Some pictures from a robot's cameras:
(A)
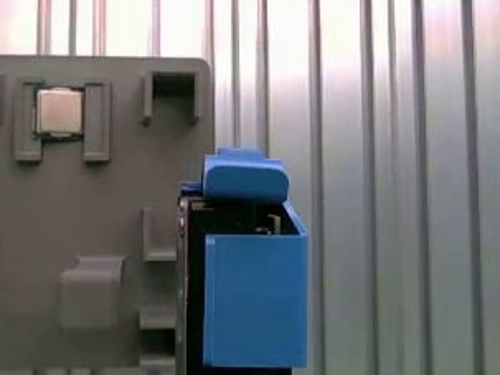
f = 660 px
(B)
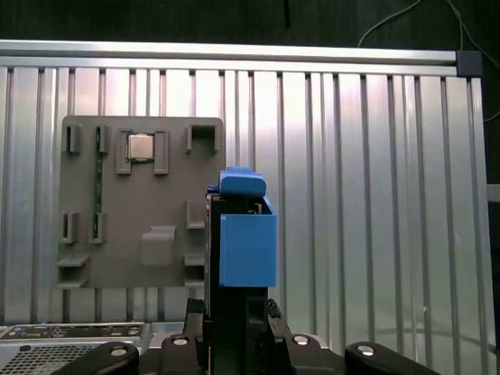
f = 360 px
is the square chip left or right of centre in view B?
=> left
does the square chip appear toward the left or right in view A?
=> left
